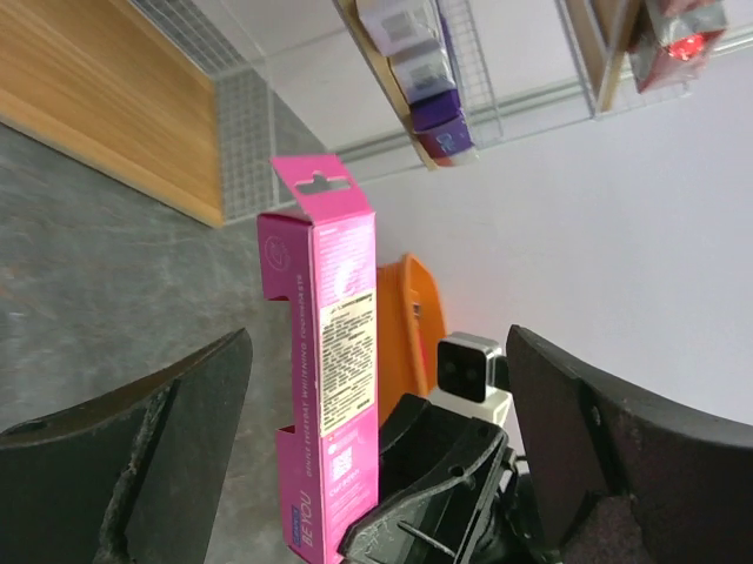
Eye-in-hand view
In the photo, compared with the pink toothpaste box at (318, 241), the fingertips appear lower.
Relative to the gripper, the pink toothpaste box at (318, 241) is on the left.
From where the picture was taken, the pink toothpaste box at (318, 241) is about 6.3 inches away.
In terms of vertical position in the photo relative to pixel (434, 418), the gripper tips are further up.
